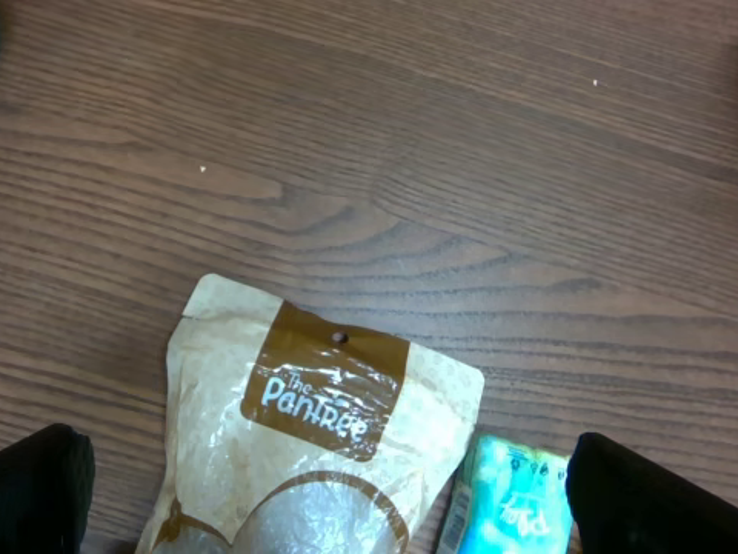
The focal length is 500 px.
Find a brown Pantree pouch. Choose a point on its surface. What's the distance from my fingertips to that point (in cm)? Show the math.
Where the fingertips would meet: at (321, 455), depth ≈ 9.5 cm
Brown Pantree pouch: at (322, 413), depth ≈ 22.9 cm
Forward = object depth − fingertip depth = 22.9 − 9.5 = 13.4 cm
Right of the fingertips ≈ -0.1 cm
Down from the fingertips ≈ 2.8 cm
Total distance = √(forward² + right² + down²) = √(13.4² + (-0.1)² + 2.8²) = 13.7 cm
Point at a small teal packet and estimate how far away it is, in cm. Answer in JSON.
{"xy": [511, 517], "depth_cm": 22.9}
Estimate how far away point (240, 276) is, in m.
0.26
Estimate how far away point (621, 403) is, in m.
0.27
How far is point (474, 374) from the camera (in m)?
0.26
